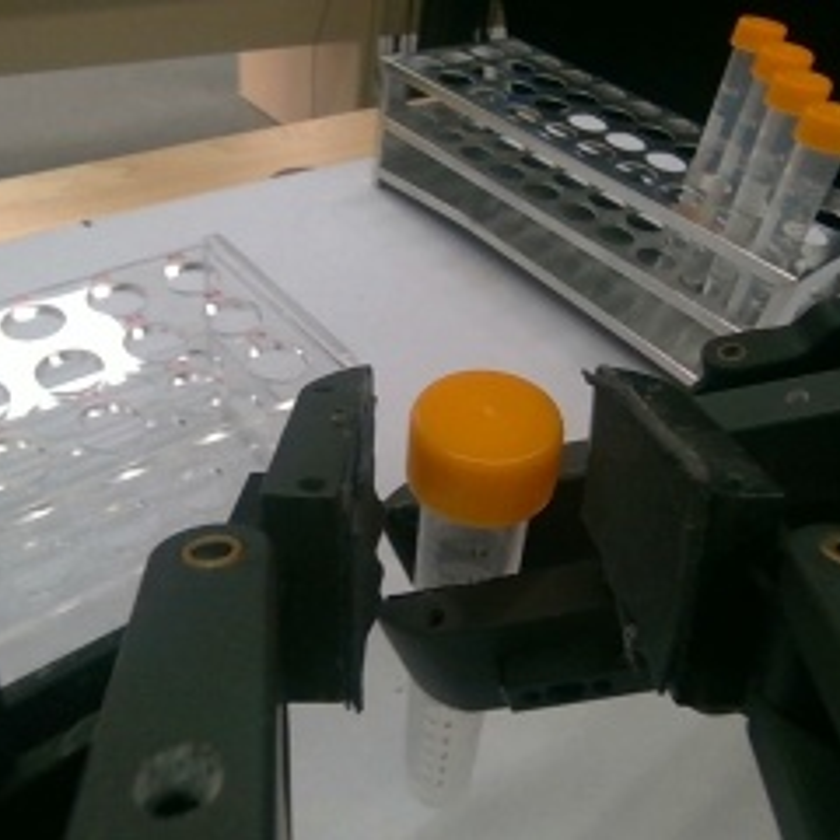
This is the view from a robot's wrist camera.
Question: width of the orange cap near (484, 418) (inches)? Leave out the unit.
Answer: 0.7

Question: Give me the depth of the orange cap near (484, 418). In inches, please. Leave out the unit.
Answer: 3.7

